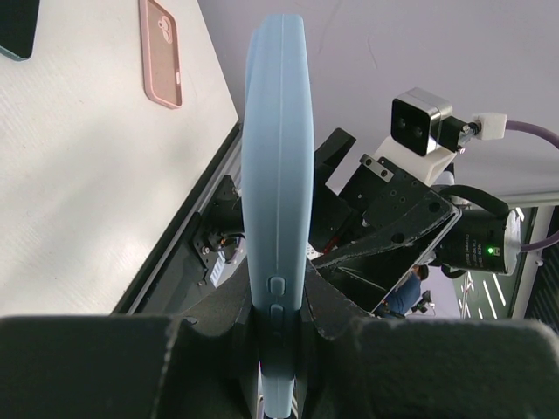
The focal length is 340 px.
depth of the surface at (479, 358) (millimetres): 32
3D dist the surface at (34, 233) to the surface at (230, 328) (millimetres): 330
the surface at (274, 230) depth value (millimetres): 70
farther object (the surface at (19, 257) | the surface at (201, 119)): surface at (201, 119)
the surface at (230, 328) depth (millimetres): 66
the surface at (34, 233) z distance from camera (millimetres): 314
